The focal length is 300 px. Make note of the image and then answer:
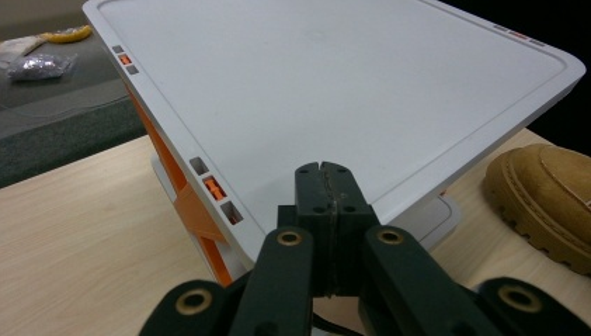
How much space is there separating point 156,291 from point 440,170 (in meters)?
0.240

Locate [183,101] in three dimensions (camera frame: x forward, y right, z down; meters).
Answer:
(0.151, -0.056, -0.033)

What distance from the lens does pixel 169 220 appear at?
11.76 inches

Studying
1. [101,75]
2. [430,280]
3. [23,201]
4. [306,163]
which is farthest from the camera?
[101,75]

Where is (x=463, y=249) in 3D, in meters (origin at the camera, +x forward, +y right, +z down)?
(0.296, 0.165, 0.079)

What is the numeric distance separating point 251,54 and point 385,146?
10.2 centimetres

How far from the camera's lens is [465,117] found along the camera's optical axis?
153 mm

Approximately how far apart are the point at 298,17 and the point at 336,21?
0.091 ft

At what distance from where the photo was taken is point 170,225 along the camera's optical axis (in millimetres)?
294

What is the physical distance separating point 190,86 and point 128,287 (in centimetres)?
19.1

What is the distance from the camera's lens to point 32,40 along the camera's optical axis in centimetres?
170.5

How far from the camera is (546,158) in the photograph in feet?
0.952

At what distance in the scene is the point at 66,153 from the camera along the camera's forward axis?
116.9 centimetres

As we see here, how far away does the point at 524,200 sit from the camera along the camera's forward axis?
0.290 m

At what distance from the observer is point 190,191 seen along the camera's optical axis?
0.547 feet

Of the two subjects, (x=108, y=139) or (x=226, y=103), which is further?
(x=108, y=139)

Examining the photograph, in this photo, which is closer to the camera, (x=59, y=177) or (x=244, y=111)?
(x=244, y=111)

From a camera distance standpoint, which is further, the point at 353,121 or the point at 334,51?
the point at 334,51

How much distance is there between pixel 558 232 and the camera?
27.4 cm

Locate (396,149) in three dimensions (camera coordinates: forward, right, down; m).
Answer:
(0.136, 0.045, -0.008)

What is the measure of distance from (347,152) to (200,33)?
0.138 metres

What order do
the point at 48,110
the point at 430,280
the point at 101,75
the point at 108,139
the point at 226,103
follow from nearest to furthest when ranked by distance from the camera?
the point at 430,280 → the point at 226,103 → the point at 108,139 → the point at 48,110 → the point at 101,75

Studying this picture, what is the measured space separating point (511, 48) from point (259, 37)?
0.557 feet
